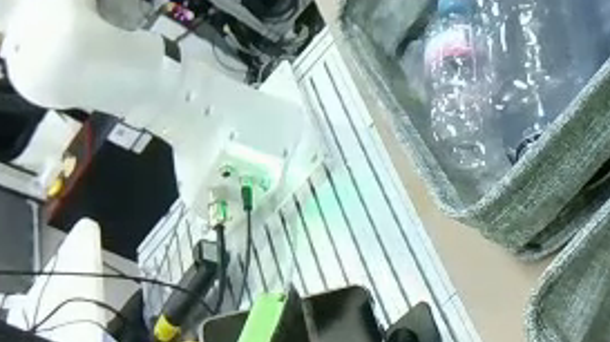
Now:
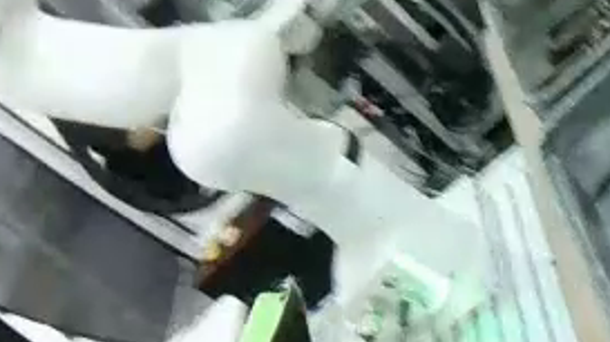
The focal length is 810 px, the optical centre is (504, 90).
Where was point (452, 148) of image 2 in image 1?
[269, 38]
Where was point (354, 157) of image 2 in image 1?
[178, 58]
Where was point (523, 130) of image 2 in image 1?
[324, 6]
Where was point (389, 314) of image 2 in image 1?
[233, 201]
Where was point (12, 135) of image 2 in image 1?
out of view
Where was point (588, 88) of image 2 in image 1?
out of view
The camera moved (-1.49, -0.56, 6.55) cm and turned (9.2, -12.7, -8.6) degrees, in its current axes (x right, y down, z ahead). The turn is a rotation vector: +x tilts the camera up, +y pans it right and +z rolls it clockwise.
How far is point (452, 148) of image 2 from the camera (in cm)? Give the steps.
Same point in image 1: (269, 38)
Lens distortion: too large to triangulate
Depth by eye ≈ 257.8 cm
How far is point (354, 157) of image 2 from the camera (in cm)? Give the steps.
Same point in image 1: (178, 58)
Lens distortion: too large to triangulate
Depth by eye ≈ 97.1 cm
